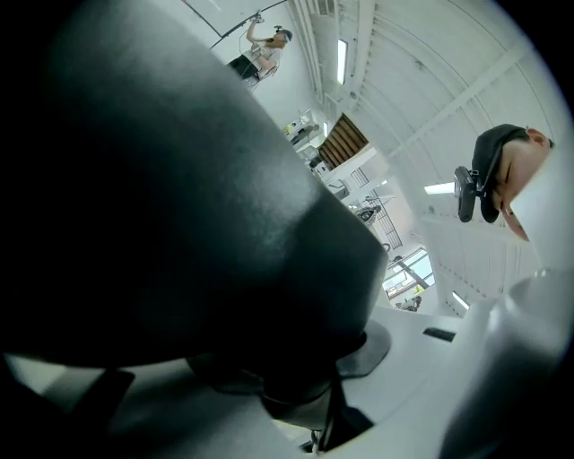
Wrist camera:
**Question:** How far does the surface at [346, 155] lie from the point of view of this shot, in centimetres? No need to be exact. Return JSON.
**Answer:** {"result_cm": 457}

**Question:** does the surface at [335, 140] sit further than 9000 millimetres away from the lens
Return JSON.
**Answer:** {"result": false}

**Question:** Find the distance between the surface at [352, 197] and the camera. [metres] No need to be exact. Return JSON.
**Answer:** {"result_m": 3.71}

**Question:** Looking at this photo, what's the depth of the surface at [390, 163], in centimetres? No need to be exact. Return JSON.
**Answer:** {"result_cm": 318}

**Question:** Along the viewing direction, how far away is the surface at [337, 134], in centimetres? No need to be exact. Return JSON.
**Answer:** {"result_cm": 433}

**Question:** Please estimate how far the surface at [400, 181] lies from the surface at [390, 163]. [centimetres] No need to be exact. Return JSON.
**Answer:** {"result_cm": 60}

